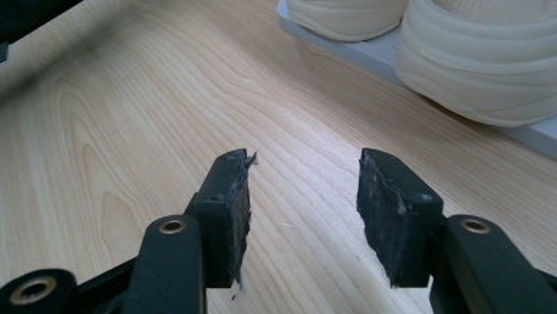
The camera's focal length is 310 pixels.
The camera sees the point at (530, 124) at a depth of 147 mm.
The point at (92, 301) appears at a camera distance of 62 mm.
The point at (9, 182) and the point at (152, 306) sit about 274 mm from each other.
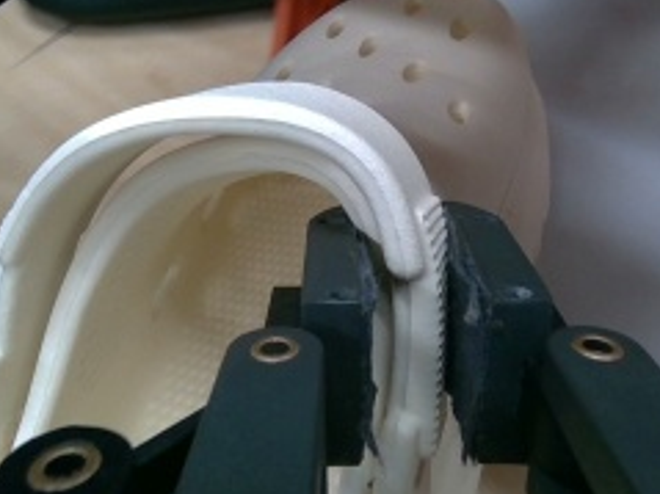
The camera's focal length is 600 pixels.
The camera sees the point at (70, 169) at a depth of 90 mm.
The point at (490, 299) appears at a camera distance of 71 mm.
The point at (120, 109) and the point at (70, 169) sit about 250 mm from each other.
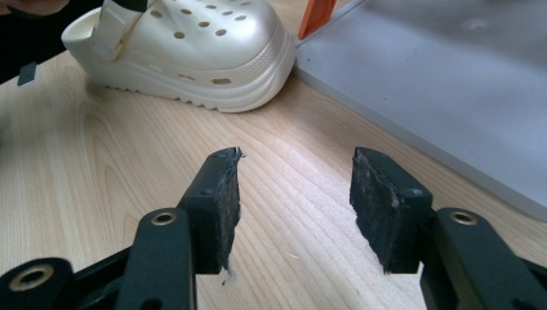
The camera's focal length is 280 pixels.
The camera sees the point at (278, 124) at a depth of 231 mm.
The point at (372, 258) appears at a camera distance of 158 mm.
The point at (278, 124) and the point at (127, 169) sit about 133 mm from each other.
